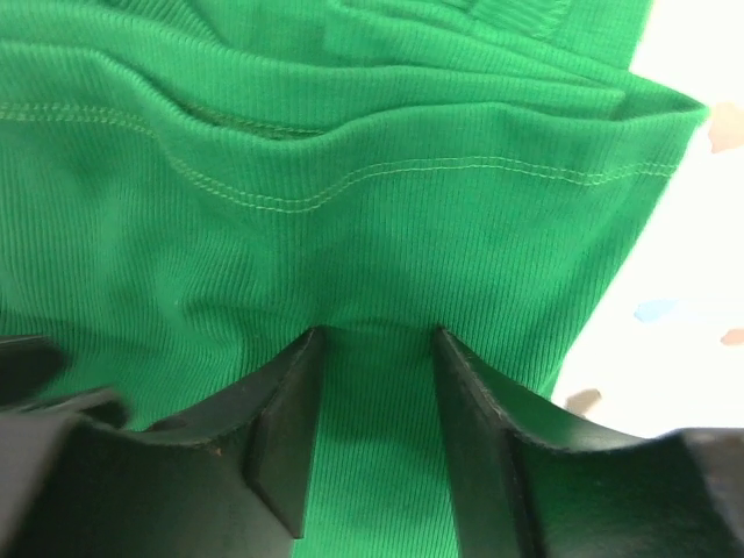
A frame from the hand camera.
(1) Do you know how far the fingertips are from the cloth @ column 234, row 177?
Solution: 6.7 centimeters
